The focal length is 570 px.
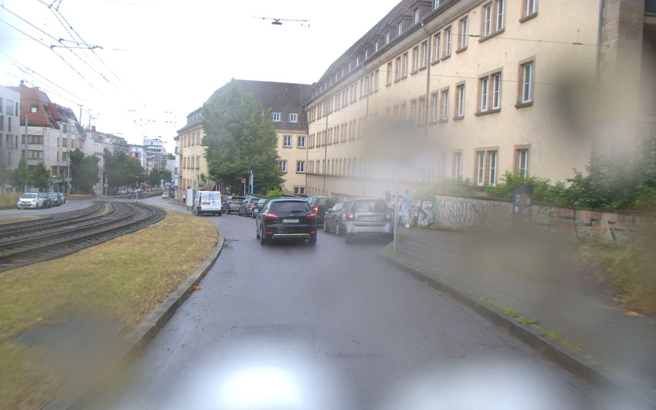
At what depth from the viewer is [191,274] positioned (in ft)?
34.0

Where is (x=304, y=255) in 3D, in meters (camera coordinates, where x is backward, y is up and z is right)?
(-14.60, -1.23, -0.59)

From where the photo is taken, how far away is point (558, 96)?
2418 cm

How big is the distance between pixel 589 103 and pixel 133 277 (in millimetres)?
19038

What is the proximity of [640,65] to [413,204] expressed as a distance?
36.1ft

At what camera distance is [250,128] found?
65842 mm

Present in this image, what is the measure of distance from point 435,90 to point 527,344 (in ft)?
110

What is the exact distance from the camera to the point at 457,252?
46.7 feet

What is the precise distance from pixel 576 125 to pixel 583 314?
18.2 metres

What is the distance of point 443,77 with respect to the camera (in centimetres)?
3675

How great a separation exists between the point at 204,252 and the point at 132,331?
8490 millimetres

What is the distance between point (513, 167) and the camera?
2775cm

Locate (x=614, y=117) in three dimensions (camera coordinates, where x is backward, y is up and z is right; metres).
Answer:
(-20.66, 3.04, 10.39)

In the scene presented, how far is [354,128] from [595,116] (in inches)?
1613

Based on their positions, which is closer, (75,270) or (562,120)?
(75,270)

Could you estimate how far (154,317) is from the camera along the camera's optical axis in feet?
22.3

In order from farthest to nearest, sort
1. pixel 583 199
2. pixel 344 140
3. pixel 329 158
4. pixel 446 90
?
pixel 329 158 → pixel 344 140 → pixel 446 90 → pixel 583 199

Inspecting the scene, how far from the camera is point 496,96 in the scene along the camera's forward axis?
30287 millimetres

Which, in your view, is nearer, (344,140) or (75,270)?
(75,270)

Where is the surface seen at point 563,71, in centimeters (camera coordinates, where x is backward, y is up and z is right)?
(-2376, 529, 985)

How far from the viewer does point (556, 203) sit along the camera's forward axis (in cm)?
1922

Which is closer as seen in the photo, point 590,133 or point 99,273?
point 99,273

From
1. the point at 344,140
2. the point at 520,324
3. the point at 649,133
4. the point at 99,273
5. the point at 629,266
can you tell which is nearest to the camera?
the point at 520,324
